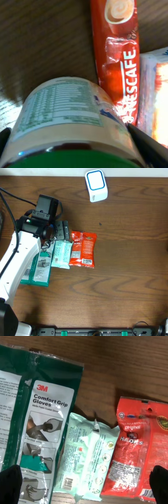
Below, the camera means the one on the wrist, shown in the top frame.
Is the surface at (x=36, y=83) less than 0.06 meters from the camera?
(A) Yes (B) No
B

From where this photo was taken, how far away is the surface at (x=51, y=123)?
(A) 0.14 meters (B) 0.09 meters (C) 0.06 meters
C

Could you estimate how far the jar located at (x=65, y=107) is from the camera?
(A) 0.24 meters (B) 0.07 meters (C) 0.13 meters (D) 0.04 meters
B

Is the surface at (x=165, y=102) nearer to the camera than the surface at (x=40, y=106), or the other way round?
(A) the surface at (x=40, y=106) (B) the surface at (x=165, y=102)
A

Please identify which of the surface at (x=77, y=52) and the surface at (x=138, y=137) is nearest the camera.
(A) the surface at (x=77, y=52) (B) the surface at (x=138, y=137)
B

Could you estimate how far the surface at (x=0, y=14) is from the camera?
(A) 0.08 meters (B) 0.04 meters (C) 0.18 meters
A

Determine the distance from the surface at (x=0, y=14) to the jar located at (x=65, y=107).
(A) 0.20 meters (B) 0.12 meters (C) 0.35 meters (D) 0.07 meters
D

